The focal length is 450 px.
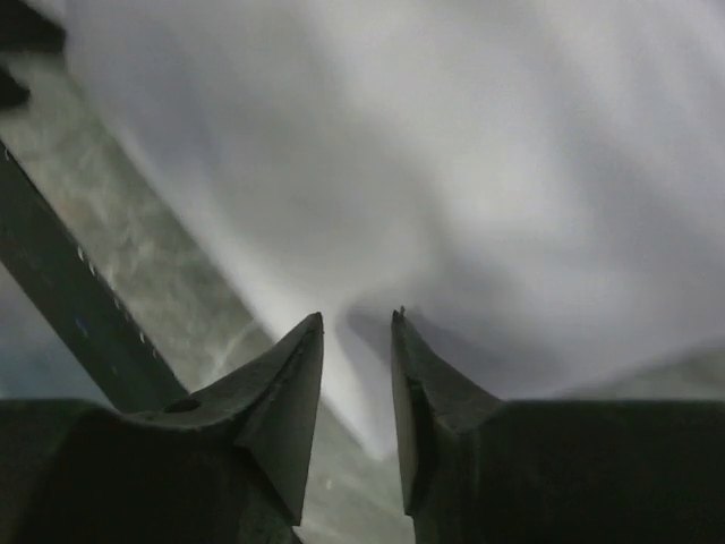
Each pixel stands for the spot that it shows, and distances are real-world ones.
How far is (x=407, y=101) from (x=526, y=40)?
1.37 inches

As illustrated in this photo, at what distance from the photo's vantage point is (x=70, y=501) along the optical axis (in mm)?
33

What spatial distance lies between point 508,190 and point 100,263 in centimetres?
25.2

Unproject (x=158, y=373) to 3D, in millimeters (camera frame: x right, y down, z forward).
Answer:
(-141, 68, 292)

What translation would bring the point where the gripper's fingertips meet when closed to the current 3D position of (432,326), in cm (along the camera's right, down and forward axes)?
(2.7, 0.2, 0.7)

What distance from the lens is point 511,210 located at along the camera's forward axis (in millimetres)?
124

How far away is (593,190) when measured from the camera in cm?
11.1

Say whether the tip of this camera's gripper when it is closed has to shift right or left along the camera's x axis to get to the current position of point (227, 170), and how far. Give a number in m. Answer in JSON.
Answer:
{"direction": "left", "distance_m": 0.052}

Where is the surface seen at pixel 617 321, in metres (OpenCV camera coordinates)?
(0.068, 0.014, 0.121)

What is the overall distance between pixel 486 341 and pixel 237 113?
0.390 feet

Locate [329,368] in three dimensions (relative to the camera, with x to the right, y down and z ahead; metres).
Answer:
(-0.019, 0.044, 0.197)

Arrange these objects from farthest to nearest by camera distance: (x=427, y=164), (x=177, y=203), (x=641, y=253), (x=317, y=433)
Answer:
(x=317, y=433) → (x=177, y=203) → (x=427, y=164) → (x=641, y=253)

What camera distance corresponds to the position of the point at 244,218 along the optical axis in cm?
18.3

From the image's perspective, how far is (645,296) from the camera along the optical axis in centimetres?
11.5

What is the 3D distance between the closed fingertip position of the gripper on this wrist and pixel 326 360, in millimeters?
53

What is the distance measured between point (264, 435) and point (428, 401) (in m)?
0.028

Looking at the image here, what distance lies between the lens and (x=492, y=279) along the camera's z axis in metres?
0.136

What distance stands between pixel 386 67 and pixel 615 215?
7.3 centimetres

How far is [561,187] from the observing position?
0.114m

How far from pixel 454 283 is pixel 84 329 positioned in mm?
293

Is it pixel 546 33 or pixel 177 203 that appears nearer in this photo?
pixel 546 33

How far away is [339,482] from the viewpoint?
236 millimetres

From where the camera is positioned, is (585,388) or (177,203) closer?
(585,388)

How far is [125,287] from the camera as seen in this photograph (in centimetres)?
26.7

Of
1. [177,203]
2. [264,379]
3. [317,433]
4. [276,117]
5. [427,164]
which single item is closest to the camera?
[264,379]

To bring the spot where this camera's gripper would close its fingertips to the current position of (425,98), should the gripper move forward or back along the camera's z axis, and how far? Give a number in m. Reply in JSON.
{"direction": "back", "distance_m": 0.027}
